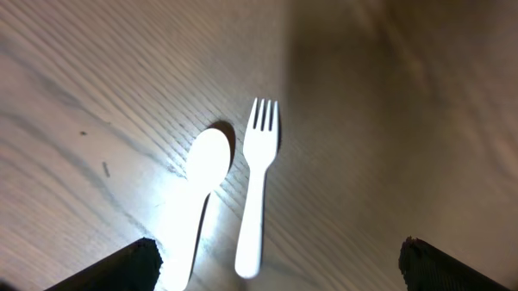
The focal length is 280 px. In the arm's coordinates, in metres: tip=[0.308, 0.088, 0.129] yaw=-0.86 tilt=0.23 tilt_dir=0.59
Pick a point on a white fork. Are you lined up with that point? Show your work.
White fork: pixel (261, 133)
Going straight down, the gripper lands at: (272, 159)
Error right in the picture ≈ -0.009 m
Error up in the picture ≈ 0.022 m
Picture right, in the arm's axes = (cos(yaw), sin(yaw)) = (cos(-0.86), sin(-0.86)) = (0.652, -0.758)
Picture up, in the arm's axes = (-sin(yaw), cos(yaw)) = (0.758, 0.652)
Move = error right * picture right + error up * picture up = -0.009 * (0.652, -0.758) + 0.022 * (0.758, 0.652) = (0.011, 0.021) m
Goal = tip + move = (0.308, 0.088) + (0.011, 0.021) = (0.319, 0.109) m
Length of the move = sqrt(0.011^2 + 0.021^2) = 0.024 m
Lined up (within 0.02 m)? 0.024 >= 0.02, so no
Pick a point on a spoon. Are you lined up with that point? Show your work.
Spoon: pixel (208, 163)
Going straight down, the gripper lands at: (272, 159)
Error right in the picture ≈ -0.052 m
Error up in the picture ≈ -0.003 m
Picture right, in the arm's axes = (cos(yaw), sin(yaw)) = (cos(-0.86), sin(-0.86)) = (0.652, -0.758)
Picture up, in the arm's axes = (-sin(yaw), cos(yaw)) = (0.758, 0.652)
Move = error right * picture right + error up * picture up = -0.052 * (0.652, -0.758) + (-0.003) * (0.758, 0.652) = (-0.036, 0.037) m
Goal = tip + move = (0.308, 0.088) + (-0.036, 0.037) = (0.272, 0.125) m
Length of the move = sqrt((-0.036)^2 + 0.037^2) = 0.052 m
Lined up (within 0.02 m)? 0.052 >= 0.02, so no
